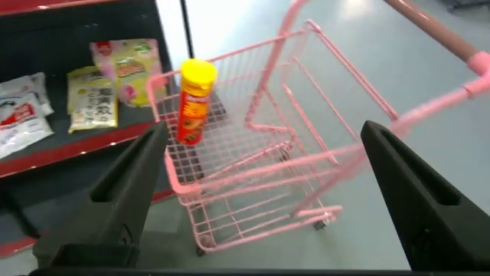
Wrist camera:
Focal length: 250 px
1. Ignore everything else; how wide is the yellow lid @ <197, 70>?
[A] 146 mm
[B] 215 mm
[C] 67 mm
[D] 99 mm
C
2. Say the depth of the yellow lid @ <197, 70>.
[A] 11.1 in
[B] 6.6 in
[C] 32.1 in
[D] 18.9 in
D
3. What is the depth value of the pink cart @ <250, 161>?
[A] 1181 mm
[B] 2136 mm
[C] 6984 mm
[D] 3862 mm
A
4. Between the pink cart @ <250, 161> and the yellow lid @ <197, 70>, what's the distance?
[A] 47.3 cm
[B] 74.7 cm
B
